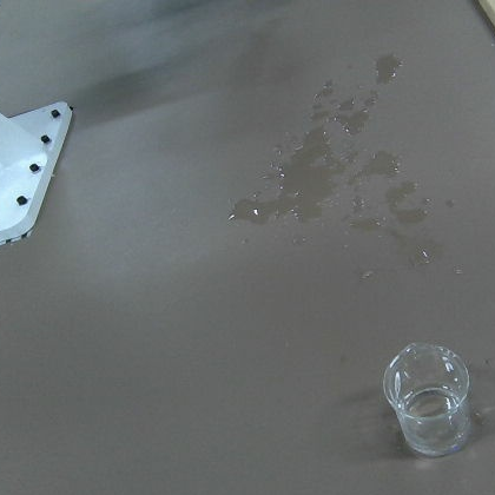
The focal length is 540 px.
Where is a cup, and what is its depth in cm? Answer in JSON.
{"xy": [424, 382], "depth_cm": 35.9}
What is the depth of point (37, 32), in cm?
103.2
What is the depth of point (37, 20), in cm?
107.6
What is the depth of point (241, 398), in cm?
41.5
